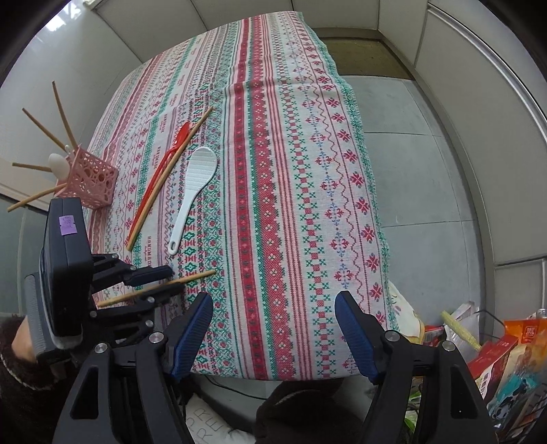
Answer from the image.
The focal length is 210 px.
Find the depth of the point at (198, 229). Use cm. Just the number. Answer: 23.2
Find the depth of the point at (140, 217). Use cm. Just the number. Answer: 24.8
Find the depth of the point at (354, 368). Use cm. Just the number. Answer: 17.3
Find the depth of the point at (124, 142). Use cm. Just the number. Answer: 30.2
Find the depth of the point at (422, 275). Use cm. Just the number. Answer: 44.5
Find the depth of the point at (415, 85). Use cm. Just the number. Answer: 53.7
